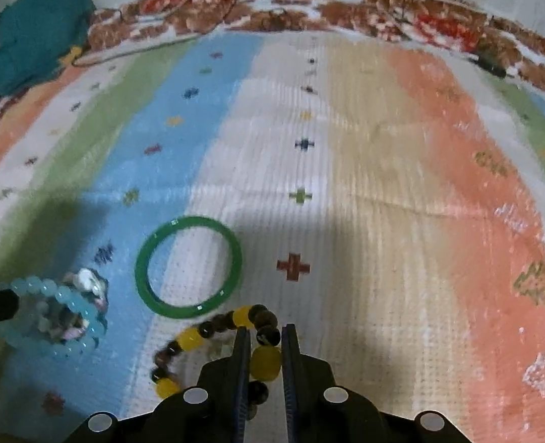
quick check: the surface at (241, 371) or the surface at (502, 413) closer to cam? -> the surface at (241, 371)
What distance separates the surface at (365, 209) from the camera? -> approx. 0.215 metres
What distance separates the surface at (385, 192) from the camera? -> approx. 0.226 metres
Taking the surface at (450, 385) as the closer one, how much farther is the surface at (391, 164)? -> approx. 0.111 metres
